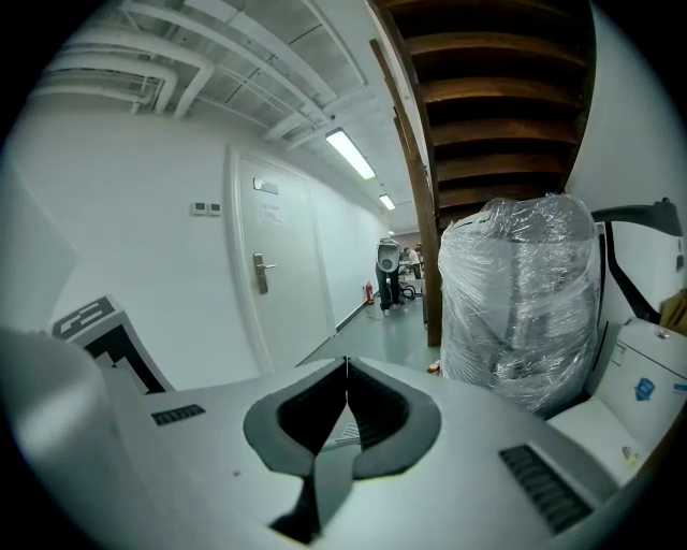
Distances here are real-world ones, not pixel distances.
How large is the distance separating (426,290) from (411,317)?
46.91 inches

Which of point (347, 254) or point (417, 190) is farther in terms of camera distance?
point (347, 254)

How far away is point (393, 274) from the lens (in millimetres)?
3023

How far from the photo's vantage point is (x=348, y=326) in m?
2.77

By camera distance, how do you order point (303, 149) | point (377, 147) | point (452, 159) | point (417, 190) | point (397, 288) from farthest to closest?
point (397, 288), point (377, 147), point (303, 149), point (417, 190), point (452, 159)

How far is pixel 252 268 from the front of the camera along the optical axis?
4.550ft

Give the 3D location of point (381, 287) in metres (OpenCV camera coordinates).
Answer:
(0.692, 0.207, 2.981)

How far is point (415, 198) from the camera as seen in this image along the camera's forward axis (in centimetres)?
150.4

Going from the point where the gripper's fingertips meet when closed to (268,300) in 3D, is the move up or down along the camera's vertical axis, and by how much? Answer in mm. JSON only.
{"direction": "down", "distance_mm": 185}

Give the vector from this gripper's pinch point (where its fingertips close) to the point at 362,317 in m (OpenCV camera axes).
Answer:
(0.346, 0.744, 2.955)

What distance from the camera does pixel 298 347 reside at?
180.8cm

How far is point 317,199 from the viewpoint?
2.36 m

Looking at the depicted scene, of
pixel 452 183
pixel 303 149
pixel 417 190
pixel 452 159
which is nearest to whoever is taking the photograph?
pixel 452 159

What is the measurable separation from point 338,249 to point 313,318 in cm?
129.9

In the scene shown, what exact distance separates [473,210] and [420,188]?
0.64m

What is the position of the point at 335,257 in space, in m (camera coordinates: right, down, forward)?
(-0.157, -0.322, 2.699)

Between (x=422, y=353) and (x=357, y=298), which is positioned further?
(x=357, y=298)

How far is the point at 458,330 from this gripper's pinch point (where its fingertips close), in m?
0.77

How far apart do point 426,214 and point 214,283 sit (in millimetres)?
2025

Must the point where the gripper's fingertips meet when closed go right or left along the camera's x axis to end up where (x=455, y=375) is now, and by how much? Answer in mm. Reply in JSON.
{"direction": "right", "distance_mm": 536}

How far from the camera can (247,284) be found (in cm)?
130.2

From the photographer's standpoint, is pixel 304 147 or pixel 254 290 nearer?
pixel 254 290

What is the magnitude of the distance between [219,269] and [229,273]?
0.09 m

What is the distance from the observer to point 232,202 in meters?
1.19

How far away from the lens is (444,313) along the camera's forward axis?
2.994 feet

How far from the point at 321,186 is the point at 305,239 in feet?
3.65

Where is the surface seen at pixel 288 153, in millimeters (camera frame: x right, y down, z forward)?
(-770, -1681, 1822)
